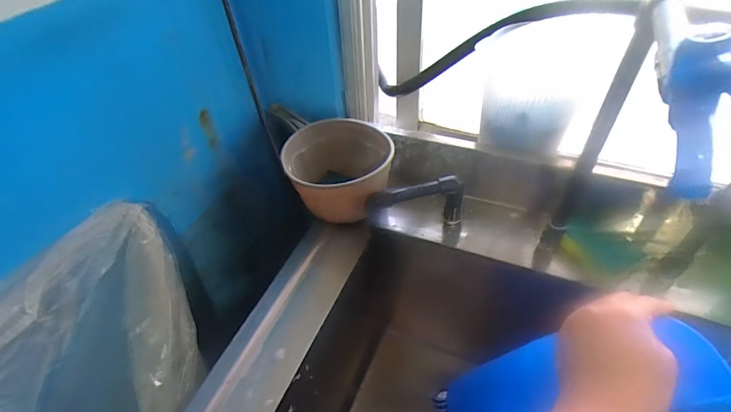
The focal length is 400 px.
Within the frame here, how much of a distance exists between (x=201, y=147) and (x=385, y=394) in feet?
1.888

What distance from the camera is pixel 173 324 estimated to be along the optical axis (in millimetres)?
561

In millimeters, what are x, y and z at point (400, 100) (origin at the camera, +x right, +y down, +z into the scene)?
(68, -203, 765)

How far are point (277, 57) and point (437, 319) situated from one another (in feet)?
1.945

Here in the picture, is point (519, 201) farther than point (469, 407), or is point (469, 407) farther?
point (519, 201)

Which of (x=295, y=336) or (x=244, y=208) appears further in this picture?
(x=244, y=208)

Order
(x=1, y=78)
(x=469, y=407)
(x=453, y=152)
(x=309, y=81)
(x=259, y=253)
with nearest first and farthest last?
1. (x=1, y=78)
2. (x=469, y=407)
3. (x=453, y=152)
4. (x=309, y=81)
5. (x=259, y=253)

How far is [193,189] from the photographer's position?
2.066 ft

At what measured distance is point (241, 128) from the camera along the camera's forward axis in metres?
0.676

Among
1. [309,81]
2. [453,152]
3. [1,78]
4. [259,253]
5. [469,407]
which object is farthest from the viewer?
[259,253]

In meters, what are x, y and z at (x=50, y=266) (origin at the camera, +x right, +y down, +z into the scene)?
(-0.353, 0.067, 0.447)

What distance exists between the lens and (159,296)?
554 mm

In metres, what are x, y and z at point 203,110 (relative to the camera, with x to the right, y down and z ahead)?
(-0.243, -0.143, 0.600)

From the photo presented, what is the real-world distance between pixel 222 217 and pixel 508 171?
1.624ft

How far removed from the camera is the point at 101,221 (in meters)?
0.494

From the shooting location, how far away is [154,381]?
53.2 cm

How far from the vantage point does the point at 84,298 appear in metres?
0.490

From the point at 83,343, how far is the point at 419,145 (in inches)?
21.49

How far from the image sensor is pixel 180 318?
0.576 m

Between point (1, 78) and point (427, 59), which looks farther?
point (427, 59)

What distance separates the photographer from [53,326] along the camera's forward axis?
1.521 ft

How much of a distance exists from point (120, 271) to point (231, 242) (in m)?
0.240

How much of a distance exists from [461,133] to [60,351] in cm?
70.5
